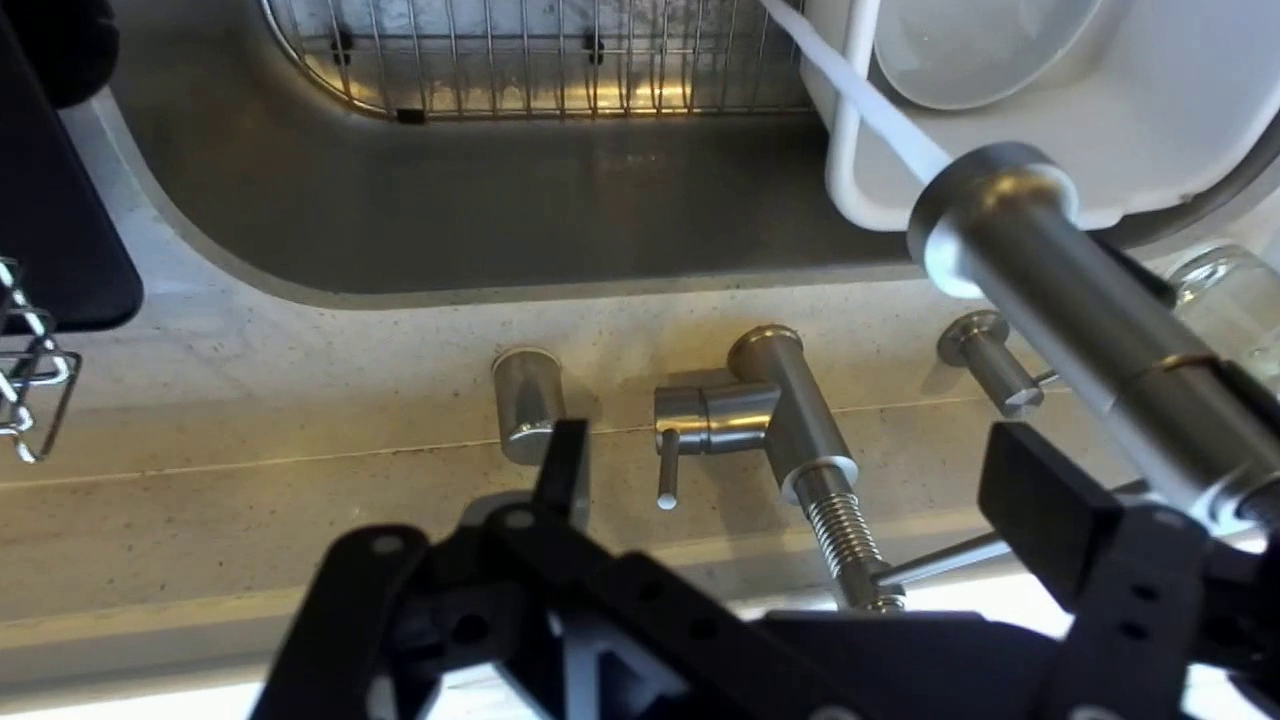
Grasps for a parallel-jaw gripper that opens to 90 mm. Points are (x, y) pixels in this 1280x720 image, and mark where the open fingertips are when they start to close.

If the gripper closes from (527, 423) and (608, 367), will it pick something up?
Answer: No

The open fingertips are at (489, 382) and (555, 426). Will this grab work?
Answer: Yes

